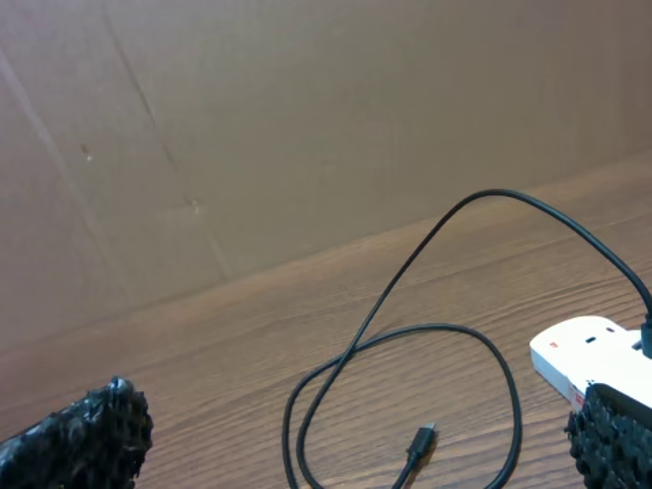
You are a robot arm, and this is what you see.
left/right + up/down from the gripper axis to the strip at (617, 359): The alignment correction needed for the strip at (617, 359) in the tool frame is 0.144 metres right and 0.096 metres down.
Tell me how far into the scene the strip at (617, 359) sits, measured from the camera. In camera coordinates, the strip at (617, 359) has a depth of 0.254 metres.
